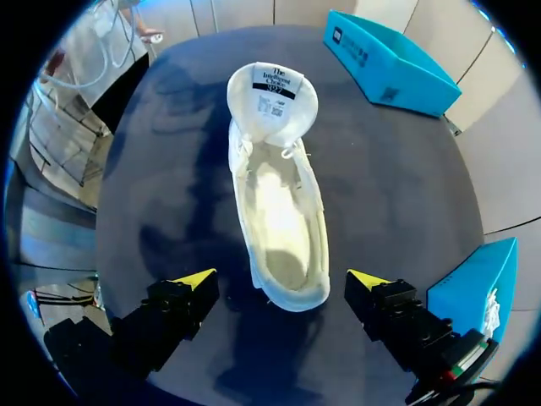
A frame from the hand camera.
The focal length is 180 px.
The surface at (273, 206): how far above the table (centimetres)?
1.6 centimetres
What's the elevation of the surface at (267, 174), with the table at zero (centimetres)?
1.8 centimetres
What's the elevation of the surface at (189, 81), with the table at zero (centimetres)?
0.0 centimetres
